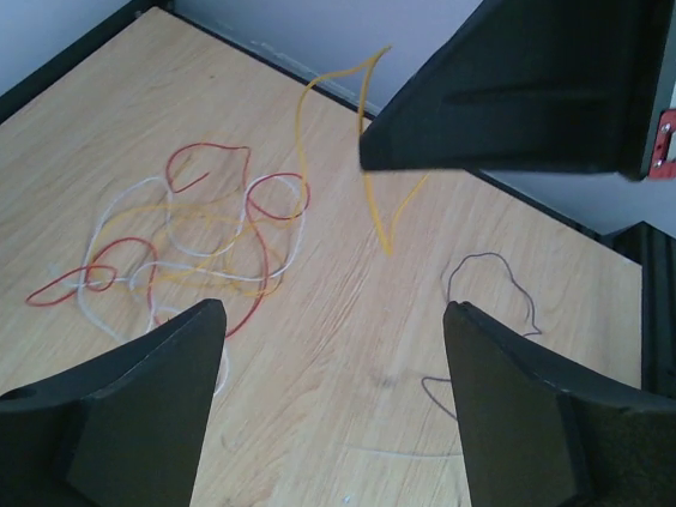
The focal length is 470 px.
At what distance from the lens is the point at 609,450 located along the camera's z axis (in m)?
0.059

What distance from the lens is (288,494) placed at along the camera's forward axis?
0.353 m

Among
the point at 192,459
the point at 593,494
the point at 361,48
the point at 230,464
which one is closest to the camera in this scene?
the point at 593,494

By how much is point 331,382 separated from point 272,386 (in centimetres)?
5.2

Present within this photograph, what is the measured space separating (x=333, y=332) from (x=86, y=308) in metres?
0.210

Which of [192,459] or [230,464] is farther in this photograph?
[230,464]

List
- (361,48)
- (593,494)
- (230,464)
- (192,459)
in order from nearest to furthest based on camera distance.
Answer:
(593,494) < (192,459) < (230,464) < (361,48)

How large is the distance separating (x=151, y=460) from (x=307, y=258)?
374mm

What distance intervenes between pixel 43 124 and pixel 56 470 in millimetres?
485

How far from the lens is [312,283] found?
451 mm

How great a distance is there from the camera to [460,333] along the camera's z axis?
0.419 ft

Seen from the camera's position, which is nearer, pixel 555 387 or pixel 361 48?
pixel 555 387

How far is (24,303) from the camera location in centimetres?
36.4

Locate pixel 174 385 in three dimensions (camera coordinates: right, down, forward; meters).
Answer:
(-0.037, 0.030, 0.104)

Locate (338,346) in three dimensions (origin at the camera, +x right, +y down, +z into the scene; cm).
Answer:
(0.0, 8.5, 42.6)

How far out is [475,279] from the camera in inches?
20.14

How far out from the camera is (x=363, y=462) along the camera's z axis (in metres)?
0.382

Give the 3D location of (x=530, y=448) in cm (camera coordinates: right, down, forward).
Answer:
(3.4, 3.5, 8.2)

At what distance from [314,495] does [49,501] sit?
0.334 meters

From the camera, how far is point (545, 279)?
0.543 meters

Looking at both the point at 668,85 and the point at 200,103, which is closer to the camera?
the point at 668,85

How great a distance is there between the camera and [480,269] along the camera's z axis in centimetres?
52.2

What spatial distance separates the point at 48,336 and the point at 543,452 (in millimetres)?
383
